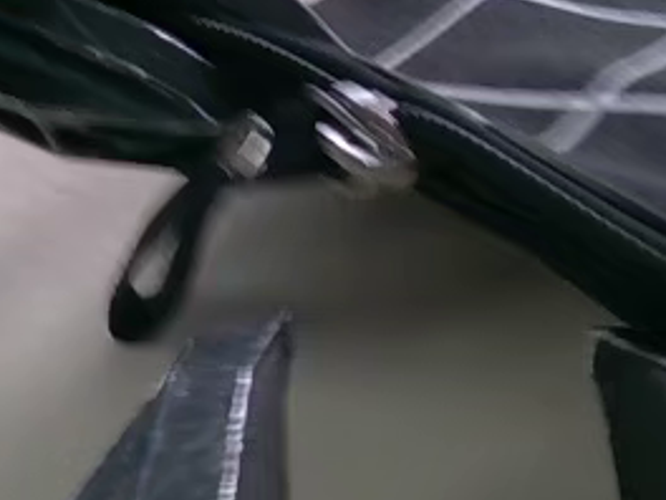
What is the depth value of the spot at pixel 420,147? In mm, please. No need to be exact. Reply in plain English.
About 121 millimetres.

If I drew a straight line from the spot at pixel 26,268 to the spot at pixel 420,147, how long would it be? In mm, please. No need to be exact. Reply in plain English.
Roughly 84 millimetres.

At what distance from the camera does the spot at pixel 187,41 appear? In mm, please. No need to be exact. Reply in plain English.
Close to 130 millimetres.

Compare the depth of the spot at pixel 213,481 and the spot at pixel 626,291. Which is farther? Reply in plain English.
The spot at pixel 626,291 is further away.

